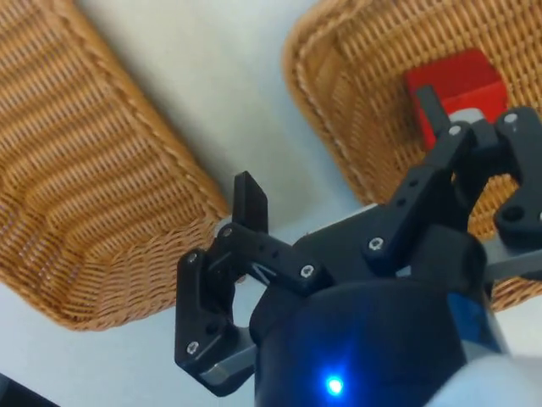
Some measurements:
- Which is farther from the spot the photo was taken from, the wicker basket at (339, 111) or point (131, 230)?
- Point (131, 230).
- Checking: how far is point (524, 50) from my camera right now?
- 346mm.
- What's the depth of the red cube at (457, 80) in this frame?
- 317mm.
